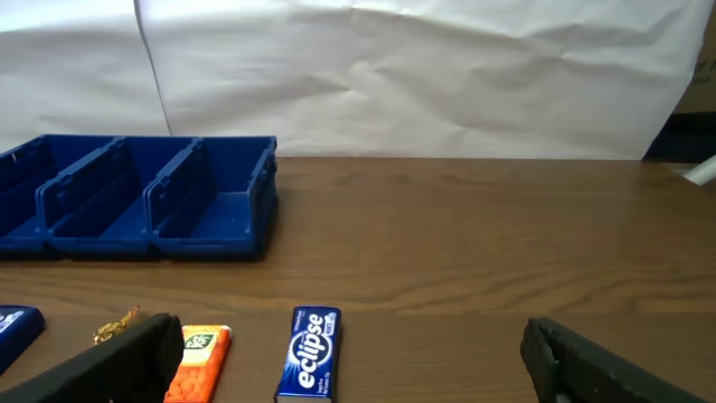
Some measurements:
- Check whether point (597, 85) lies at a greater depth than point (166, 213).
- Yes
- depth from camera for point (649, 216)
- 47.0 centimetres
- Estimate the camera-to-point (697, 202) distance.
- 50.6 centimetres
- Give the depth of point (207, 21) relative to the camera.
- 49.4 centimetres
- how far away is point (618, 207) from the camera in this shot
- 48.8 centimetres
